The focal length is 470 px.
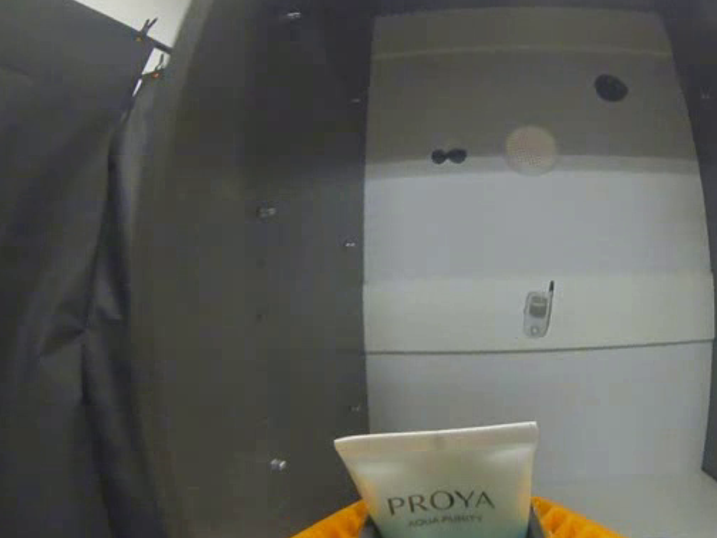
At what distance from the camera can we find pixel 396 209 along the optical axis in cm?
45.5

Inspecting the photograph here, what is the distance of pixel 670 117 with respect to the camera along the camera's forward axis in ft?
1.290

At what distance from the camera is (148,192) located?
17.5 centimetres

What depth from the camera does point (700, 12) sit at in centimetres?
30.0

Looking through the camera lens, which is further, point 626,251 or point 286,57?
point 626,251

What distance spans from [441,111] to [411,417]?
0.356m

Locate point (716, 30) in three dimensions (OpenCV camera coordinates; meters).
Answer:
(0.308, -0.270, 0.282)

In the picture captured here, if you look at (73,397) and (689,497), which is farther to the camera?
(73,397)

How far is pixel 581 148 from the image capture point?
0.416 m

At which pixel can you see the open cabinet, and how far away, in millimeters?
[534,236], 415 millimeters

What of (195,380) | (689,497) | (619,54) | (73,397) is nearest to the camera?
(195,380)

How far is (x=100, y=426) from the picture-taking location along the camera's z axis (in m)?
0.775

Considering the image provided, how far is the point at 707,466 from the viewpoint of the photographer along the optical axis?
12.55 inches

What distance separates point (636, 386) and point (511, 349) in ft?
0.425

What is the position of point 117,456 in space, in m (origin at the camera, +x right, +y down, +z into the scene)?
(-0.496, 0.394, 0.758)

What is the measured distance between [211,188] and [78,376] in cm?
80.6

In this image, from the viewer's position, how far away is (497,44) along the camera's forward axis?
46.0 centimetres

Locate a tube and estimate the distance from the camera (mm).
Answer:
[455, 537], 102 mm

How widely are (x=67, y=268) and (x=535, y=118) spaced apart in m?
0.903
